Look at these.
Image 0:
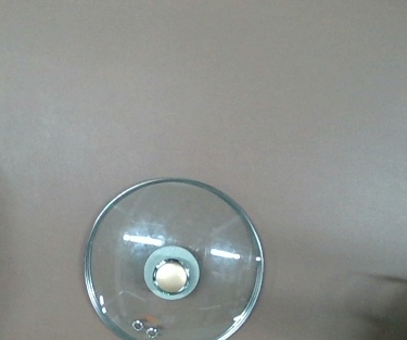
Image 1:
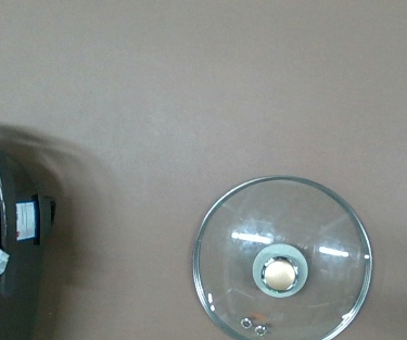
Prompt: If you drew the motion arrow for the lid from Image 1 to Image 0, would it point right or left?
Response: Left.

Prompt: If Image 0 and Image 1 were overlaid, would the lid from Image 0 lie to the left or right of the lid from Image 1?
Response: Left.

